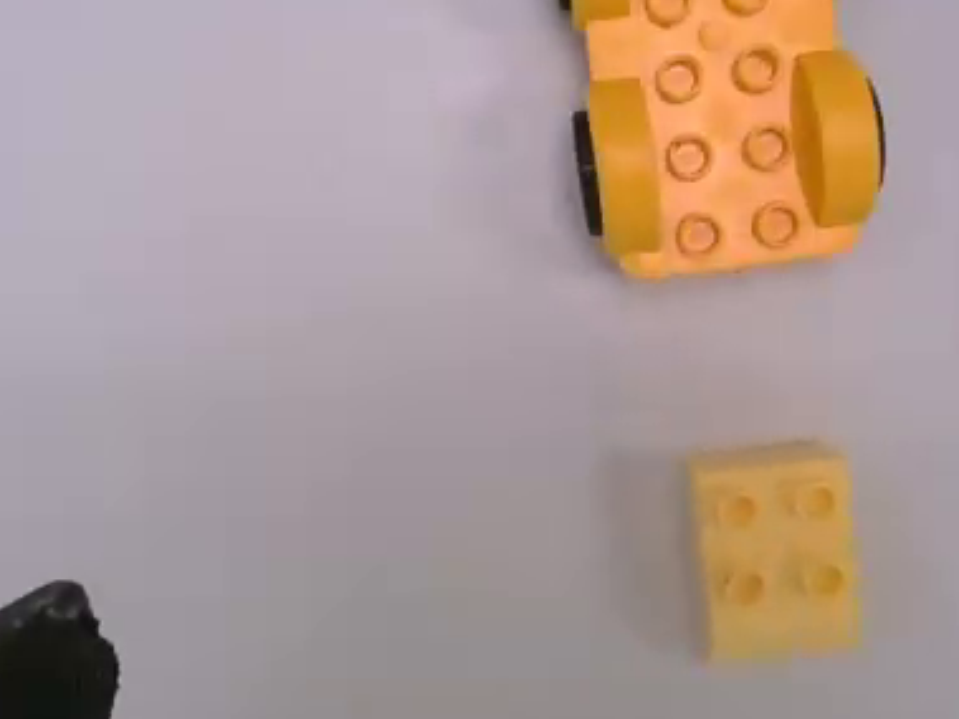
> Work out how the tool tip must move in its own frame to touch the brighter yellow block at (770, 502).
right 1.6 in / down 2.3 in / forward 3.7 in
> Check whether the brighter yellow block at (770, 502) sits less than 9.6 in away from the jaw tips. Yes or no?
yes
